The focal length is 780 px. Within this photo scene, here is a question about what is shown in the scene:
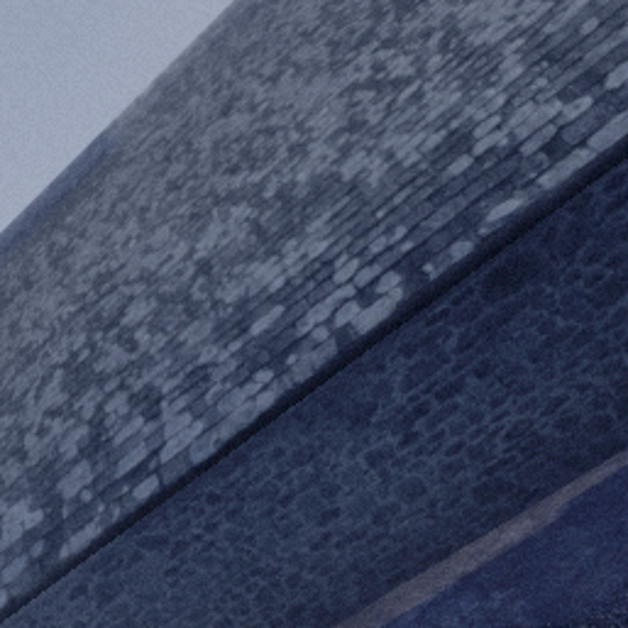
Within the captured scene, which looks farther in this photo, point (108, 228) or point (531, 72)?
point (108, 228)

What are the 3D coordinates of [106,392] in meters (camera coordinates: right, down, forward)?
(-3.22, 1.19, 11.80)

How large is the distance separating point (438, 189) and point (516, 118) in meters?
1.12

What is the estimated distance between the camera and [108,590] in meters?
10.3

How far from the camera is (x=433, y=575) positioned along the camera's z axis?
955cm

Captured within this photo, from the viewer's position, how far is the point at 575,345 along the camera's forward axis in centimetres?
965

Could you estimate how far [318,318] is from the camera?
33.7 ft

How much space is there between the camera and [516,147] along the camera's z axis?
33.3ft

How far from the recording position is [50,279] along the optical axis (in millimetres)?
14612

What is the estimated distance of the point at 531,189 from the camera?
9636mm

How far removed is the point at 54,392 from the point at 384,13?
7.65 m

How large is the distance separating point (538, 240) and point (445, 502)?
125 inches

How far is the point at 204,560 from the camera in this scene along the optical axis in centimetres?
1015

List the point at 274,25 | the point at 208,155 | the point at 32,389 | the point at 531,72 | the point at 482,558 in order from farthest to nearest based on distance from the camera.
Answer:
the point at 274,25 > the point at 208,155 > the point at 32,389 > the point at 531,72 > the point at 482,558

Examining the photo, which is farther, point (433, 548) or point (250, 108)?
point (250, 108)

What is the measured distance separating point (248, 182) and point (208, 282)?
180 centimetres

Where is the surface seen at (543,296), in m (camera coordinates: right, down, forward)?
(2.52, -0.09, 9.67)

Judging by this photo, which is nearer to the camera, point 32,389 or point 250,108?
point 32,389

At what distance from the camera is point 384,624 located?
901cm

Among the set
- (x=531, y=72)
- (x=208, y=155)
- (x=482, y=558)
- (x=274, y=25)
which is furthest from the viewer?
(x=274, y=25)

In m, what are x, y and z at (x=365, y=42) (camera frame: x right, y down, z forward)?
(0.62, -3.86, 13.14)

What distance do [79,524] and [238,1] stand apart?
10.5 m

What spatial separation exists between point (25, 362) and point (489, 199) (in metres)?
8.21
